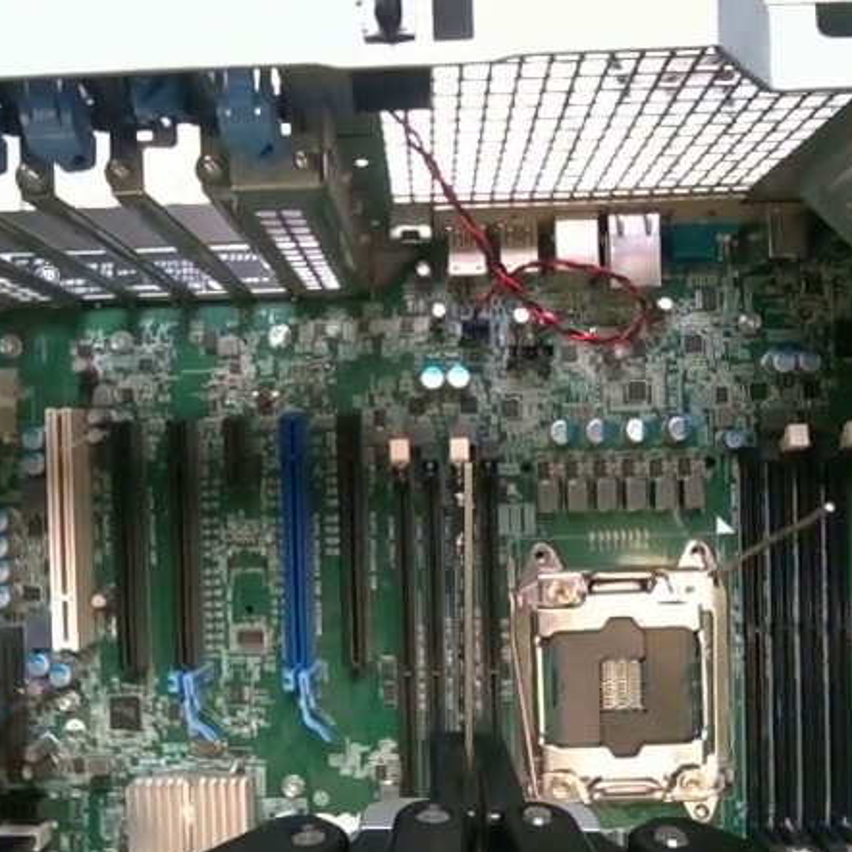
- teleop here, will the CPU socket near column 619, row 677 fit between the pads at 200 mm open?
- yes
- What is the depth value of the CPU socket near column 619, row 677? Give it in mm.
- The camera is 274 mm from the CPU socket near column 619, row 677.
